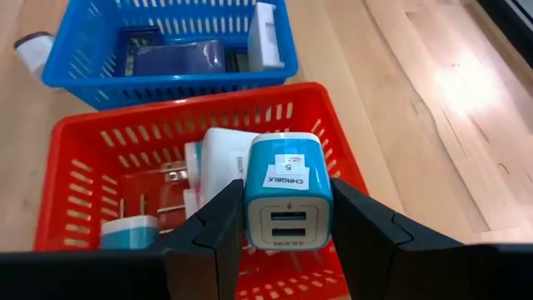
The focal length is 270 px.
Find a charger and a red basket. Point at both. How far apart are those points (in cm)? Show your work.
Charger: at (287, 190), depth ≈ 8.9 cm
Red basket: at (112, 147), depth ≈ 16.8 cm
Offset in the image plane ≈ 10.4 cm
Depth offset = 16.8 - 8.9 = 7.9 cm
Distance = sqrt(offset in the image plane^2 + depth offset^2) = sqrt(10.4^2 + 7.9^2) = 13.1 cm
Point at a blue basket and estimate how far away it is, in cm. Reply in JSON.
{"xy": [191, 20], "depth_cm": 23.9}
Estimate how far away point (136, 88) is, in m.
0.17
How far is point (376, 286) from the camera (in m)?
0.07
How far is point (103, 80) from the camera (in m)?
0.16
